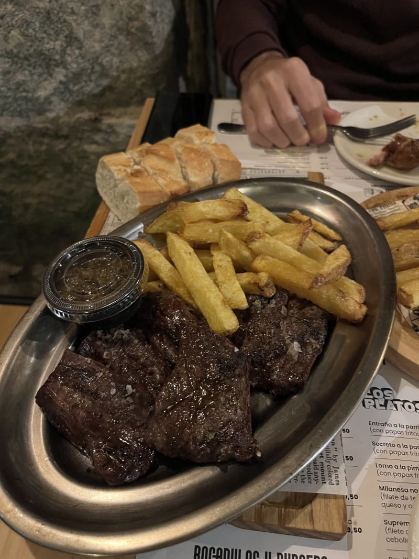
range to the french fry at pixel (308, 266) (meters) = 0.336
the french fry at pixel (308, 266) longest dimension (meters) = 0.077
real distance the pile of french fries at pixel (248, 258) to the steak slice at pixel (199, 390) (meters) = 0.099
